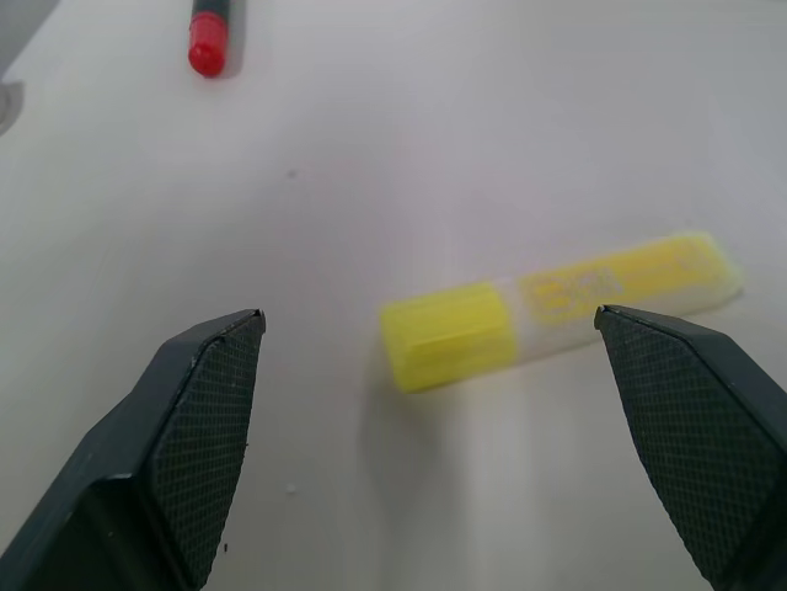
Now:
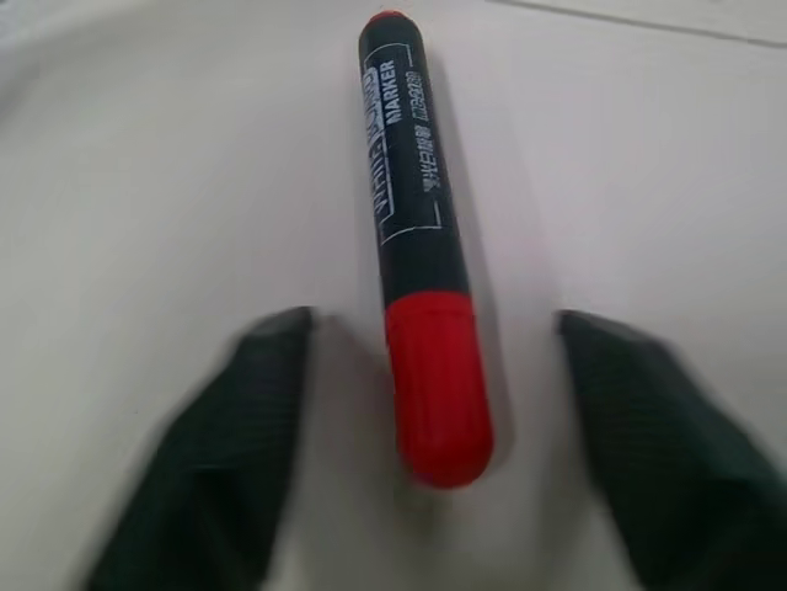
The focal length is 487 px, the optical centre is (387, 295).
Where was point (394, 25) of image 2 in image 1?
out of view
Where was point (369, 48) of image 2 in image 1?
out of view
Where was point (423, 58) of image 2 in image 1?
out of view
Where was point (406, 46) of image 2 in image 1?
out of view
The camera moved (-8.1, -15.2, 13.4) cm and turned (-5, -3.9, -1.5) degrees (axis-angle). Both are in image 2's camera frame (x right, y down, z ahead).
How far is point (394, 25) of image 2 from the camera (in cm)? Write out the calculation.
Same point in image 1: out of view, so can't triangulate
Depth ≈ 12.8 cm
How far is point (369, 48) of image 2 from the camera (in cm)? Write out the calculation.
Same point in image 1: out of view, so can't triangulate
Depth ≈ 12.7 cm
